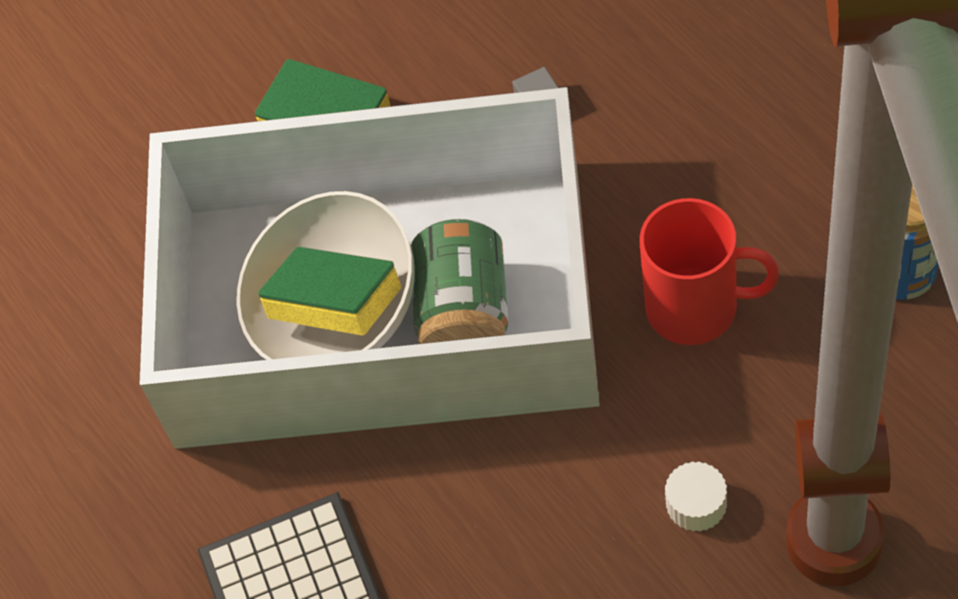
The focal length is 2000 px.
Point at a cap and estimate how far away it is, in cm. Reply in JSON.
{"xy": [696, 496], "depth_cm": 167.3}
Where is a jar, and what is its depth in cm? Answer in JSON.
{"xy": [459, 282], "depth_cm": 174.0}
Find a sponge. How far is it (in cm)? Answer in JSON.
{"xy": [330, 290], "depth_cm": 176.3}
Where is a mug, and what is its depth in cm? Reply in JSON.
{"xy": [694, 251], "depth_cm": 179.3}
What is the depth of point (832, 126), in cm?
188.4
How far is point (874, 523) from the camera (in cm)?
163.6
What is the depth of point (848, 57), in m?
1.062
